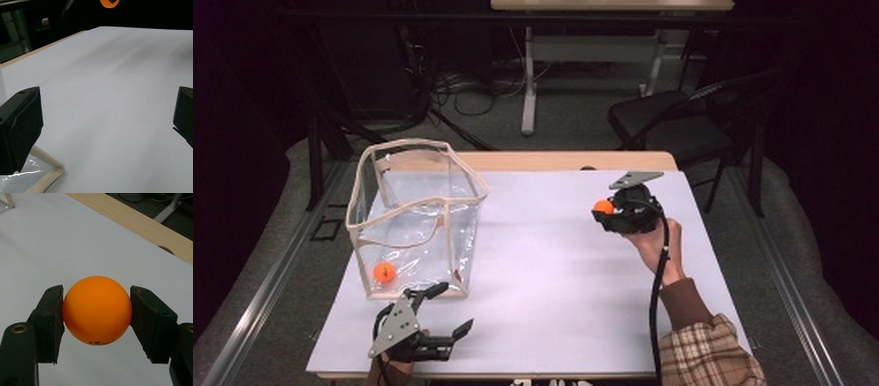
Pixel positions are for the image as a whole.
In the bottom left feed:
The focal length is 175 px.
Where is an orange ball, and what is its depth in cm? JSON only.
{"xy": [98, 310], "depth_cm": 8.1}
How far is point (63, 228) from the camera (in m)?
0.318
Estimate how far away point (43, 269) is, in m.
0.268
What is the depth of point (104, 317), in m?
0.081
